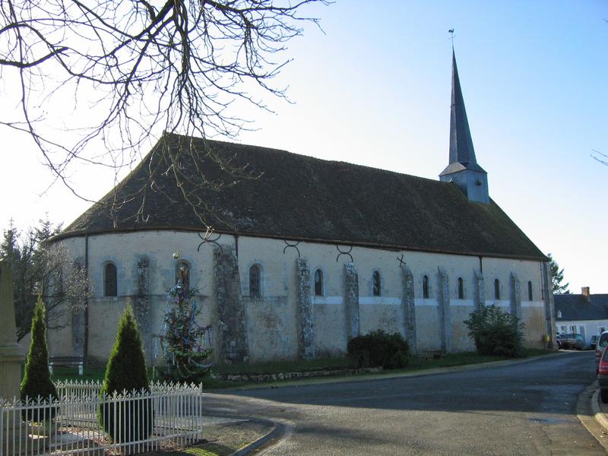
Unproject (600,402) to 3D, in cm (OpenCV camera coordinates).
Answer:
(677, 398, 1552)

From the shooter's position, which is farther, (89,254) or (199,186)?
(89,254)

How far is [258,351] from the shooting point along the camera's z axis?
29516mm

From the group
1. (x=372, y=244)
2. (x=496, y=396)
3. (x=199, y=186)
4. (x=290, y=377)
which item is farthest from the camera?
(x=372, y=244)

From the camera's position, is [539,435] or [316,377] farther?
[316,377]

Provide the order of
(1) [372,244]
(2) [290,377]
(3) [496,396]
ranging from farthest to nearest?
(1) [372,244] > (2) [290,377] > (3) [496,396]

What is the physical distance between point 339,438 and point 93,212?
2107cm

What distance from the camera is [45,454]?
9.44 metres

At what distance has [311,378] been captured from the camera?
83.4 feet

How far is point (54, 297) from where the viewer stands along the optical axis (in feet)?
88.9

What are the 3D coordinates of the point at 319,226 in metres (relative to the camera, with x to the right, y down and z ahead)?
(0.75, -0.09, 32.91)

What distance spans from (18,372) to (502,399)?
1137cm

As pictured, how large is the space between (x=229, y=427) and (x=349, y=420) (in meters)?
2.40

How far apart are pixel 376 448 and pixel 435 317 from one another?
27.5 metres

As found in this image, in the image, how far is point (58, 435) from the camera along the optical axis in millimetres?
11555

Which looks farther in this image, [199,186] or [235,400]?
[235,400]

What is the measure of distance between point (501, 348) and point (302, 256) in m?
11.7

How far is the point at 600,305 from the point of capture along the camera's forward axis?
75312 mm

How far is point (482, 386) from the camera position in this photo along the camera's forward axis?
1998 centimetres

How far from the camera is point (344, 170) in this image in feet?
128

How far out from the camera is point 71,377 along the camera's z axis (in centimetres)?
2364

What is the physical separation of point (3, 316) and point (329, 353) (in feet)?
75.1

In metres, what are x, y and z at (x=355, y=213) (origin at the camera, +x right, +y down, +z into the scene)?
(2.68, -0.73, 35.50)
